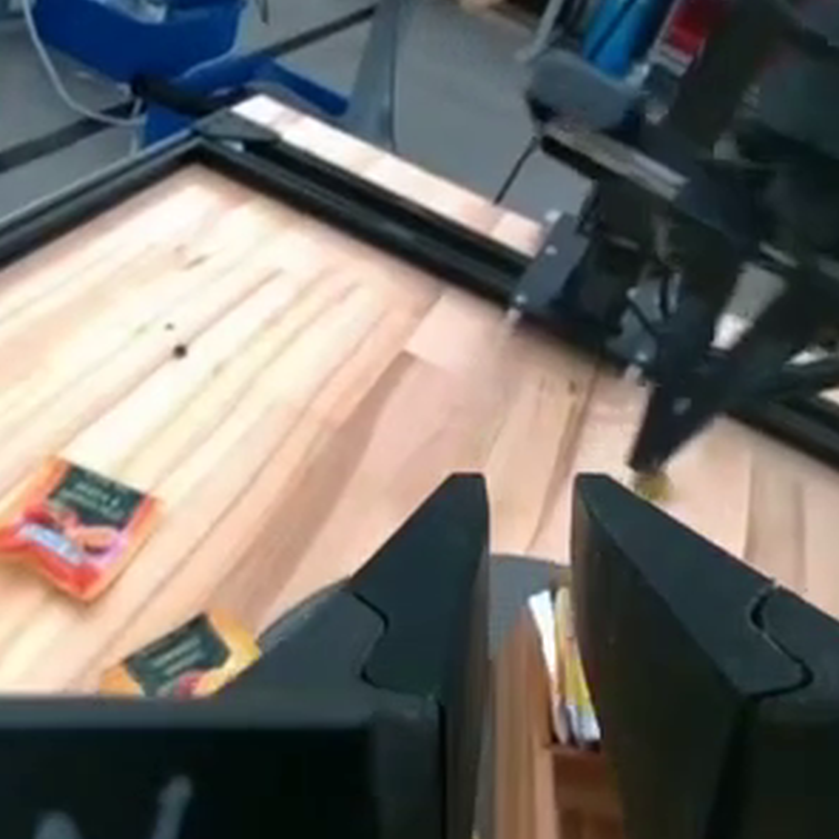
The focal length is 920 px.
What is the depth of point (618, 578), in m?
0.09
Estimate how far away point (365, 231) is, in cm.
79.1
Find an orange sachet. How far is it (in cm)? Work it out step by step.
Position in the image: (72, 527)
Endpoints: (17, 498), (132, 555)
Apparent size = sqrt((132 - 17)^2 + (555 - 498)^2) = 128 px
Actual size: about 6.5 cm
Distance = focal length * actual size / apparent size = 920 * 6.5 / 128 = 46.7 cm
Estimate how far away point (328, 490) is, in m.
0.55
